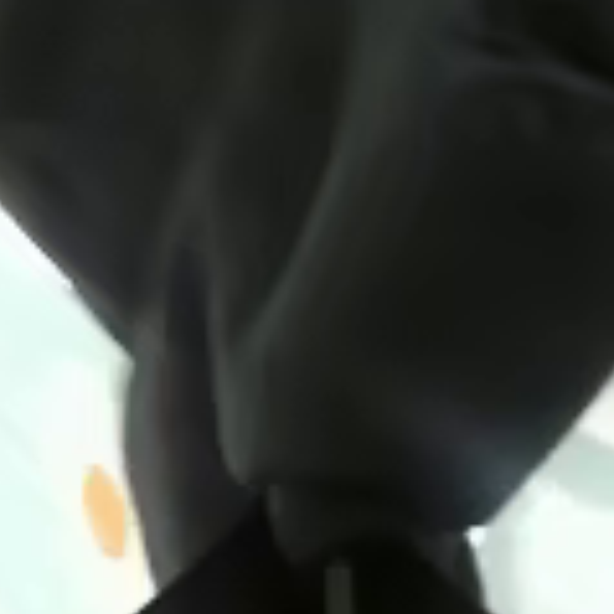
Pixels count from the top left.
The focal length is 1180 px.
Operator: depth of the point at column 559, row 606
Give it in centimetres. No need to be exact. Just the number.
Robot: 27
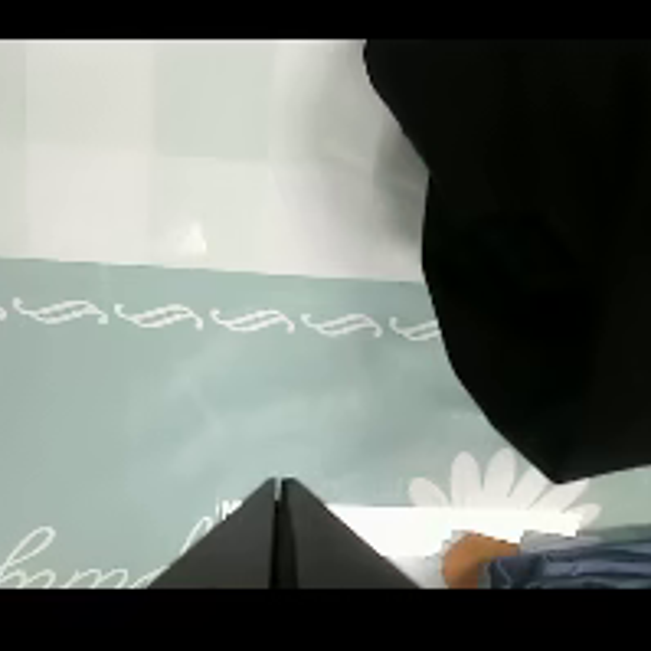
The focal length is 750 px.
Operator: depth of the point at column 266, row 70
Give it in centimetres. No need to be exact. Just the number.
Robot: 27
